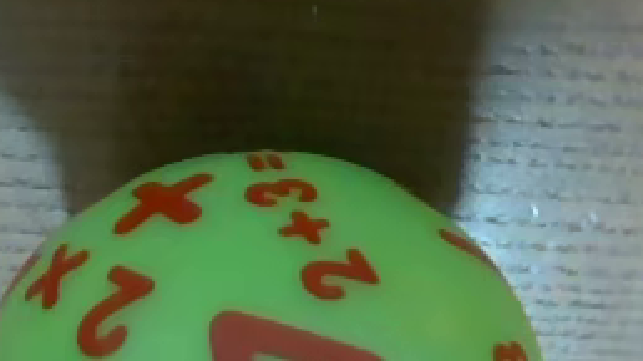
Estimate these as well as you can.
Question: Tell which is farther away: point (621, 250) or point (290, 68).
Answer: Point (621, 250).

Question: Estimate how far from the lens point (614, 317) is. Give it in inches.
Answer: 5.2 inches.

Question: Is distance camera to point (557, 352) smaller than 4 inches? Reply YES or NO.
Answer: NO.

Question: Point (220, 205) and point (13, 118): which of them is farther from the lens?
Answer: Point (13, 118).

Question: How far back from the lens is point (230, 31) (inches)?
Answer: 4.0 inches.

